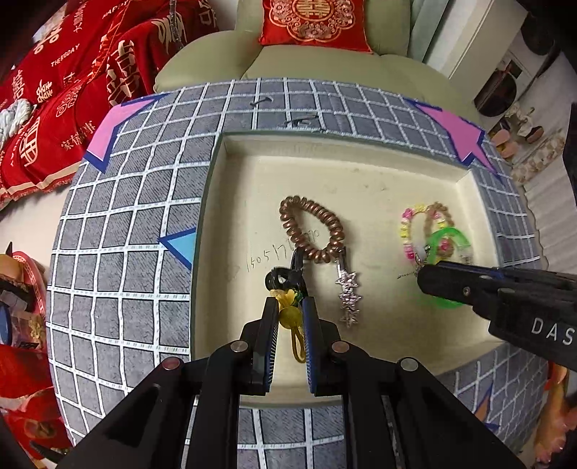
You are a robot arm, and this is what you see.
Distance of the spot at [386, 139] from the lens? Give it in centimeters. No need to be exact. Approximately 24cm.
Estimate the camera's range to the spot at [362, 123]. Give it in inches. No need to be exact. Approximately 9in.
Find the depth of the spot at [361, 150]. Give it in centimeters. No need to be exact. Approximately 20cm.
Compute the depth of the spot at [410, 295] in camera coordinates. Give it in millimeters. Approximately 171mm.
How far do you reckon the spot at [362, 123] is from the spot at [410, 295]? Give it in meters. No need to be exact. Approximately 0.21m.
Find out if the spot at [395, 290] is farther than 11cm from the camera Yes.
